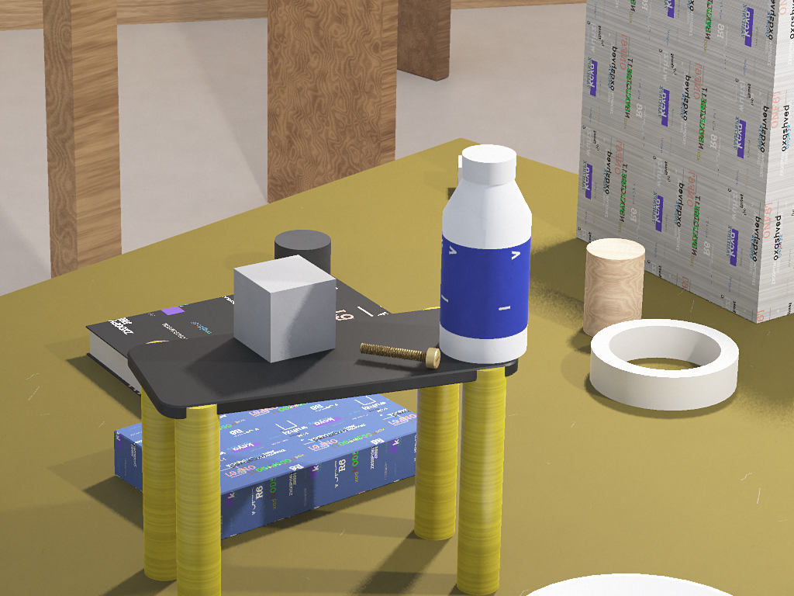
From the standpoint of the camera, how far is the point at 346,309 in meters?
1.961

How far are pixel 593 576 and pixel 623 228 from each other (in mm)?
552

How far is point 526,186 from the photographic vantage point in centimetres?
226.0

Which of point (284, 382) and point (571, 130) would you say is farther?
point (571, 130)

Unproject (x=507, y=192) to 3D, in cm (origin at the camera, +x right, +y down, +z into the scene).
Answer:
(6.1, -5.8, 155.2)

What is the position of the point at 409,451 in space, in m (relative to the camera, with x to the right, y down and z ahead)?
(0.008, 0.096, 1.758)

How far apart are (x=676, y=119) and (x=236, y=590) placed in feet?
1.911

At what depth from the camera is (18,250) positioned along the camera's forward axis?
168.31 inches

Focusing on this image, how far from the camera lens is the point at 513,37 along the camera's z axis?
533.5cm

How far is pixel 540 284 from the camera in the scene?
2068 mm

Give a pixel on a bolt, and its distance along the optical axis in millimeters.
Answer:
(414, 355), 1570 millimeters

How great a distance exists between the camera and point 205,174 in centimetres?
460.3

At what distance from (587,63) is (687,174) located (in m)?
0.129

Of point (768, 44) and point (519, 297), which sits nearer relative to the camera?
point (519, 297)

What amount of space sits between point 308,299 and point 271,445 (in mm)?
185

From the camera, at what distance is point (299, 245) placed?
2.045 m

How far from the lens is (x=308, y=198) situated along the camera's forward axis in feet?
7.305

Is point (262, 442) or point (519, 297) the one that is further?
point (262, 442)
